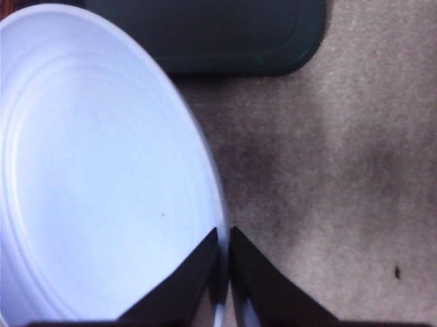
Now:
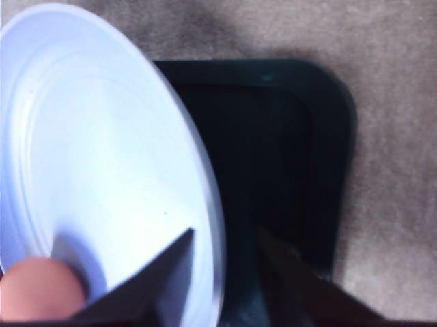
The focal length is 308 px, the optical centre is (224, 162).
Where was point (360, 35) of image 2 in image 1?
out of view
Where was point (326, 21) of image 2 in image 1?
out of view
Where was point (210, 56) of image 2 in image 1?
out of view
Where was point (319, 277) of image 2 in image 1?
on the gripper
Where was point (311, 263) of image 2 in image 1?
on the gripper
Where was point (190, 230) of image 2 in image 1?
on the gripper
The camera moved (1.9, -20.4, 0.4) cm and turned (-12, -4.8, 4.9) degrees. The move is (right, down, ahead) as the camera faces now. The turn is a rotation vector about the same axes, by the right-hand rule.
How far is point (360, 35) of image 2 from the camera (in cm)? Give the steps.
Match in image 1: out of view, so can't triangulate
Depth by eye ≈ 10.1 cm
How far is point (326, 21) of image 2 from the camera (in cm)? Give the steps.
Match in image 1: out of view, so can't triangulate
Depth by eye ≈ 10.5 cm
